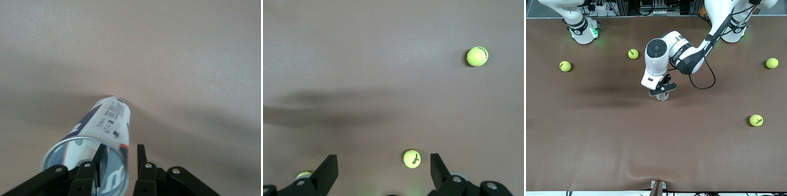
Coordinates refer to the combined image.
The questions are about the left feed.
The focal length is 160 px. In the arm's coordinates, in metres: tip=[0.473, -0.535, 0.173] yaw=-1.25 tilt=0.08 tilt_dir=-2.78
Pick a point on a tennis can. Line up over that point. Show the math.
Tennis can: at (109, 118)
Going straight down, the gripper lands at: (121, 159)
Gap right in the picture ≈ -0.014 m
Gap up in the picture ≈ 0.037 m
Picture right, in the arm's axes = (cos(yaw), sin(yaw)) = (cos(-1.25), sin(-1.25)) = (0.315, -0.949)
Picture up, in the arm's axes = (-sin(yaw), cos(yaw)) = (0.949, 0.315)
Move = gap right × picture right + gap up × picture up = -0.014 × (0.315, -0.949) + 0.037 × (0.949, 0.315) = (0.031, 0.025) m
Goal = tip + move = (0.473, -0.535) + (0.031, 0.025) = (0.504, -0.510) m
Distance to move = √(0.031² + 0.025²) = 0.040 m
Lined up before the move (within 0.02 m)? 0.040 ≥ 0.02, so no
